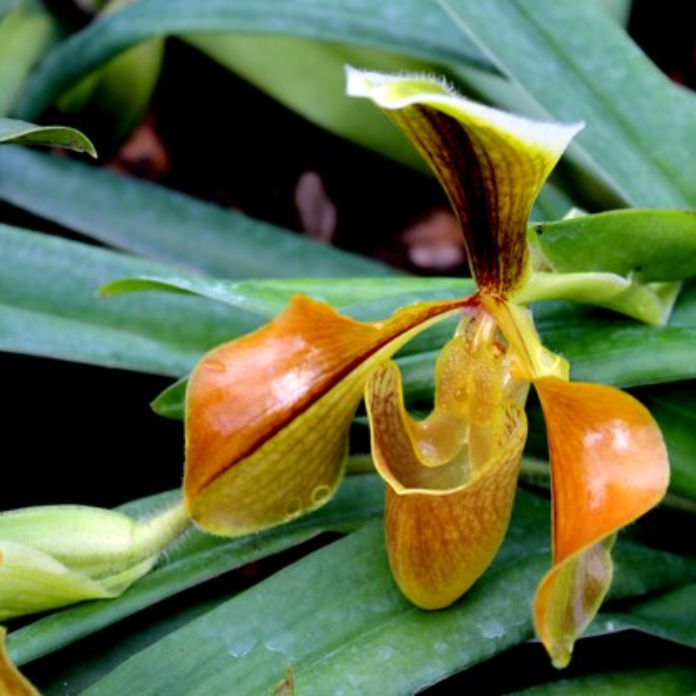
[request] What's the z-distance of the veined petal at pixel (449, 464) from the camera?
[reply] Its depth is about 12.4 inches.
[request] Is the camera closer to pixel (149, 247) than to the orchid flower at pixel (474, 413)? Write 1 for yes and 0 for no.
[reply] 0
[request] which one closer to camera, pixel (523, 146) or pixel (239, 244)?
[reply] That's pixel (523, 146).
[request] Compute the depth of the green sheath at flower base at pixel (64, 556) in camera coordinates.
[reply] Roughly 12.2 inches.
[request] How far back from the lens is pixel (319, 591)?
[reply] I'd estimate 12.3 inches.
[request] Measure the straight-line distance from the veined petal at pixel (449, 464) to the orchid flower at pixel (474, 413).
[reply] Best guess: 0.5 inches.
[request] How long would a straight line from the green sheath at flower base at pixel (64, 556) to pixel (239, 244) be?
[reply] They're about 5.2 inches apart.
